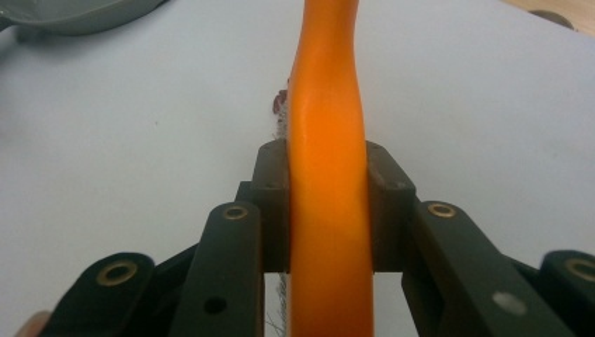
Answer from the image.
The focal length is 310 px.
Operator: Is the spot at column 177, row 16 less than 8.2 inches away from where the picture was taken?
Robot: no
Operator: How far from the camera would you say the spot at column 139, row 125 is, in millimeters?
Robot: 256 millimeters
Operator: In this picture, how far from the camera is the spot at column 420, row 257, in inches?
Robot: 2.8 inches
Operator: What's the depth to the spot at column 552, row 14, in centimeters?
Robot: 28.3 centimeters
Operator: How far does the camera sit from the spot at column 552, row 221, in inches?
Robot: 7.4 inches
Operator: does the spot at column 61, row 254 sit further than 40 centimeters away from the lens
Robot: no
